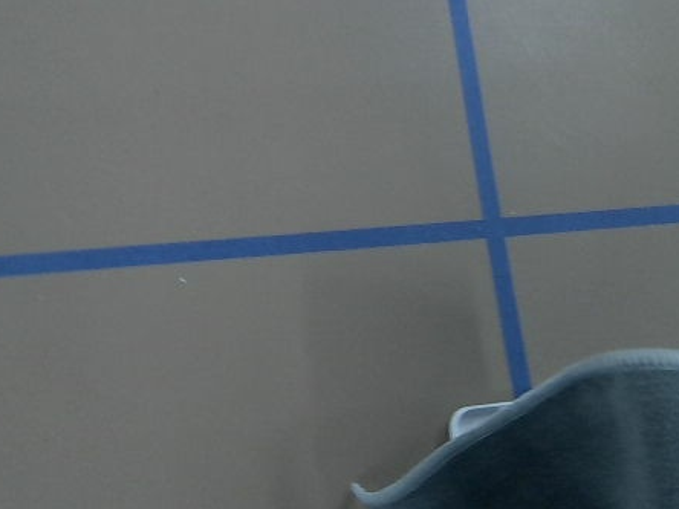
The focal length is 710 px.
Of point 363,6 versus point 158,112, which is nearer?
point 158,112

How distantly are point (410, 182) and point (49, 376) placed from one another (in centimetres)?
19.3

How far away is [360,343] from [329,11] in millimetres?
175

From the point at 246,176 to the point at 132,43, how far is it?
0.088 meters

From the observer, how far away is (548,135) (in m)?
0.377

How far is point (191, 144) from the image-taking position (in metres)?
0.348

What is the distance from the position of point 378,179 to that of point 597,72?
0.463ft

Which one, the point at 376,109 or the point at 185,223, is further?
the point at 376,109

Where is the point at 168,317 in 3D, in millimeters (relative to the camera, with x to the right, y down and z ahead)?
(-79, 29, 329)

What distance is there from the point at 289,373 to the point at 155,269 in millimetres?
79

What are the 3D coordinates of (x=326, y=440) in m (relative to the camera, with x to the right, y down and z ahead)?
(-0.006, 0.086, 0.328)

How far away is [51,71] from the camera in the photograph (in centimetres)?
34.5

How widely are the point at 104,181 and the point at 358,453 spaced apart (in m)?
0.174

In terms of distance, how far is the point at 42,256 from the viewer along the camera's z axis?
0.326m

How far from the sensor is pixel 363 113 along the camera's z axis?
36.5cm

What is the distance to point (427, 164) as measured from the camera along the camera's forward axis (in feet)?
1.194

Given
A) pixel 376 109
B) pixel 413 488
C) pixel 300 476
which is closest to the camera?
pixel 413 488

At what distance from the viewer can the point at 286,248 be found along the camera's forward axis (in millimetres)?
344

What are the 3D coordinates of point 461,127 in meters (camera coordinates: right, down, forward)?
(0.064, -0.066, 0.371)

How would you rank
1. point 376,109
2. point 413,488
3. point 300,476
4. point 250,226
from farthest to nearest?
point 376,109 > point 250,226 > point 300,476 > point 413,488

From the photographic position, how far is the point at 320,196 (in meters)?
0.352

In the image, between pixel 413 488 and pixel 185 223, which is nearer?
pixel 413 488

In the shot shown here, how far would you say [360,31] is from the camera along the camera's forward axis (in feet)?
1.227
